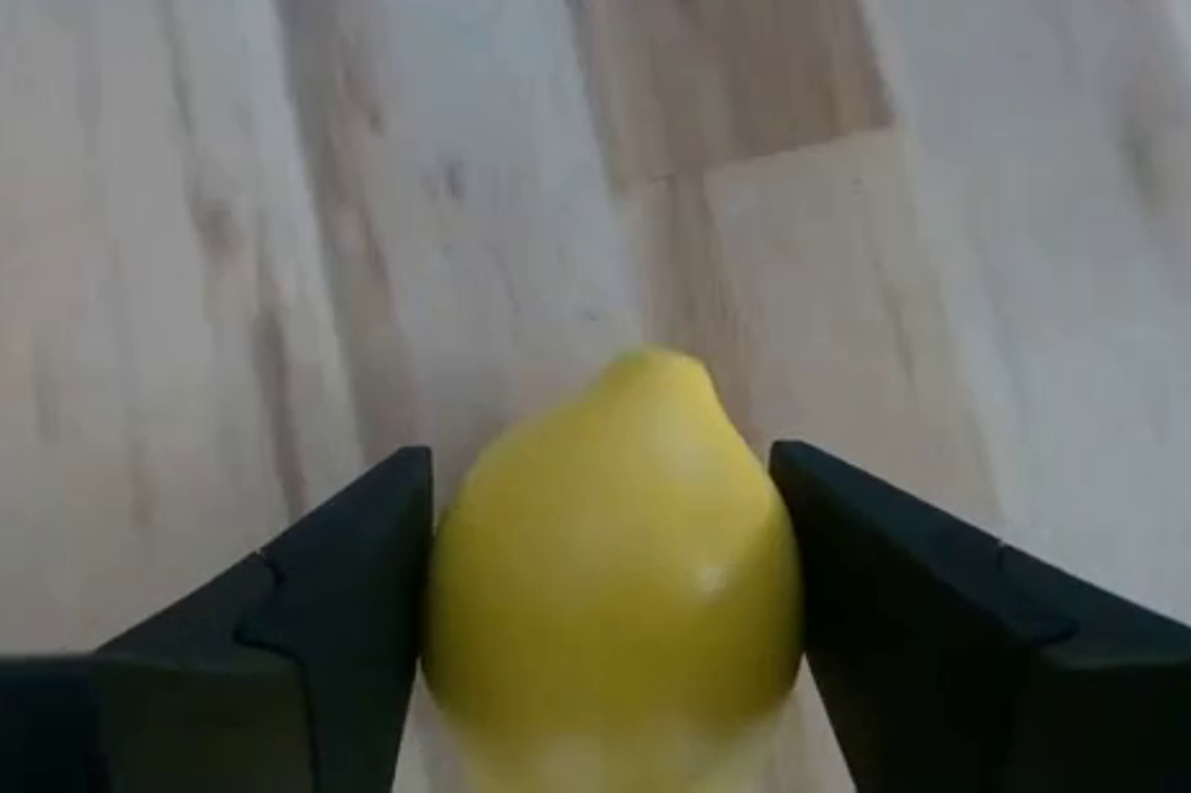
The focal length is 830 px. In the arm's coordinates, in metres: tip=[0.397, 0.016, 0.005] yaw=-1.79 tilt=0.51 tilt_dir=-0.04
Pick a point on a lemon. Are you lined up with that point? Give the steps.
Lemon: pixel (612, 583)
Spot straight below the gripper: (615, 472)
Offset right in the image ≈ -0.001 m
Offset up in the image ≈ -0.010 m
Image right, in the arm's axes = (cos(yaw), sin(yaw)) = (cos(-1.79), sin(-1.79)) = (-0.217, -0.976)
Image up, in the arm's axes = (-sin(yaw), cos(yaw)) = (0.976, -0.217)
Move = offset right × image right + offset up × image up = -0.001 × (-0.217, -0.976) + (-0.010) × (0.976, -0.217) = (-0.010, 0.003) m
Goal = tip + move = (0.397, 0.016) + (-0.010, 0.003) = (0.387, 0.019) m
Length of the move = √((-0.010)² + 0.003²) = 0.010 m
Lined up (within 0.02 m)? 0.010 < 0.02, so yes
